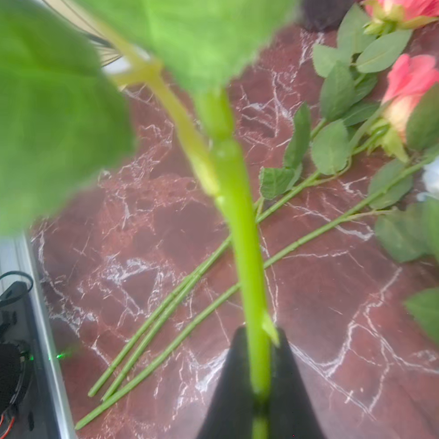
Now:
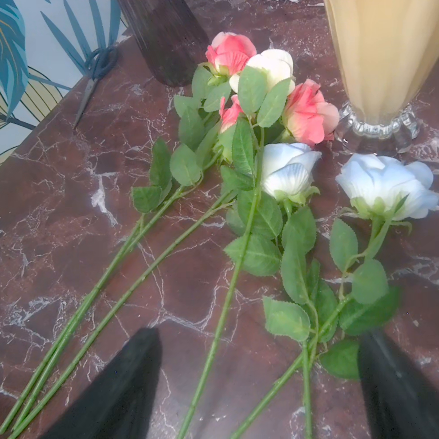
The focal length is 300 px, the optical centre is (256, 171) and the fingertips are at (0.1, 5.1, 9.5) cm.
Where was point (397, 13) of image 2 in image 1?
out of view
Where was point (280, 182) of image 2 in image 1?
out of view
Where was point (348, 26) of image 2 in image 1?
out of view
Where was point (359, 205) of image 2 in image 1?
out of view
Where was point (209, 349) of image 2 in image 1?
[335, 408]
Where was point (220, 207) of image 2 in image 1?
[369, 211]
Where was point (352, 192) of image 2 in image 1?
out of view
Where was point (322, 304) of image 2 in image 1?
out of view
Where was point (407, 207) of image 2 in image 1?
out of view
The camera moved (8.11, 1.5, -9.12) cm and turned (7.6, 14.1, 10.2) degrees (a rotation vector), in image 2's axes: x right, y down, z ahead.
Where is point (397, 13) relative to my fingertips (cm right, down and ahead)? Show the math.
Same point in image 1: out of view, so can't triangulate
Depth ≈ 18.1 cm
Right of the camera ≈ 8.5 cm
Down from the camera ≈ -8.9 cm
Offset = (right, down, depth) - fingertips = (8.5, -8.9, 18.1) - (0.1, 5.1, 9.5) = (8.4, -14.0, 8.6) cm
If I closed now, would that point be between the fingertips? no
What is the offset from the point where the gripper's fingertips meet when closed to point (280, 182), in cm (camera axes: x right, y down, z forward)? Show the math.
Same point in image 1: out of view, so can't triangulate
Depth ≈ 30.2 cm
Right of the camera = (x - centre x) · depth / focal length = (280 - 256) · 30.2 / 300 = 2.4 cm
Down from the camera = (y - centre y) · depth / focal length = (182 - 171) · 30.2 / 300 = 1.1 cm
Offset = (right, down, depth) - fingertips = (2.4, 1.1, 30.2) - (0.1, 5.1, 9.5) = (2.3, -4.0, 20.7) cm
If I closed now, would that point be between the fingertips? no
